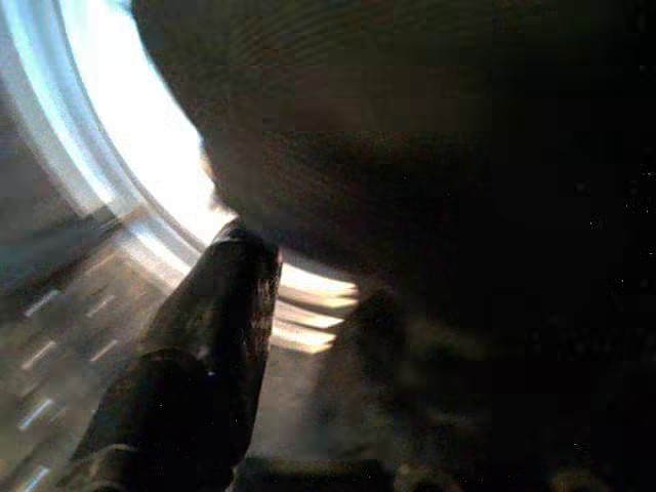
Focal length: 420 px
Q: How far apart are the surface at (103,130) and the surface at (201,271) in real space, point to point? Tell me briefly.
A: It's about 35.6 centimetres.
Q: Report the point-to-point distance between the surface at (275,275) and the surface at (209,303). Tell me briefly.
A: Just about 1.9 centimetres.
Q: Determine whether the surface at (149,362) is positioned farther from the camera than the surface at (275,275).
A: no
